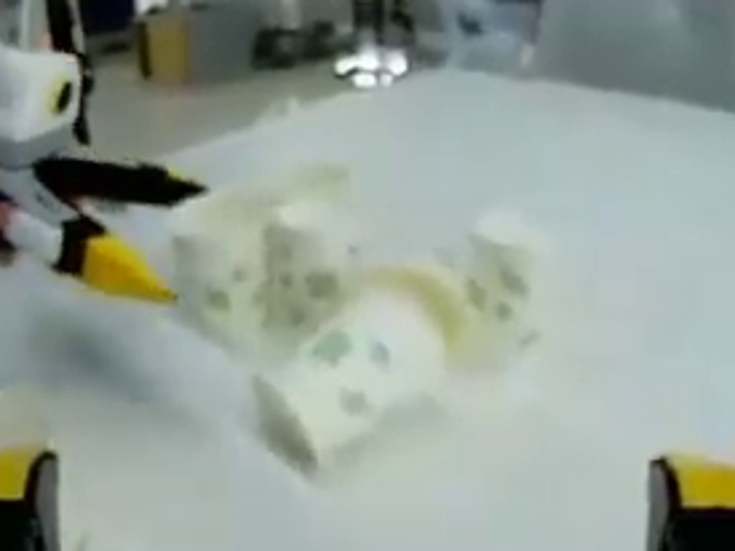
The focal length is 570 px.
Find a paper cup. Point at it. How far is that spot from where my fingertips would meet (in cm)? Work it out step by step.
Where the fingertips would meet: at (393, 443), depth ≈ 12.8 cm
Paper cup: at (380, 357), depth ≈ 26.3 cm
Forward = object depth - fingertip depth = 26.3 - 12.8 = 13.5 cm
Right of the fingertips ≈ 0.5 cm
Down from the fingertips ≈ 1.4 cm
Distance = √(forward² + right² + down²) = √(13.5² + 0.5² + 1.4²) = 13.6 cm
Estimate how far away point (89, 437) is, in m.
0.282
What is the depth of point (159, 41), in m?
5.046
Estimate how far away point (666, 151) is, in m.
0.678
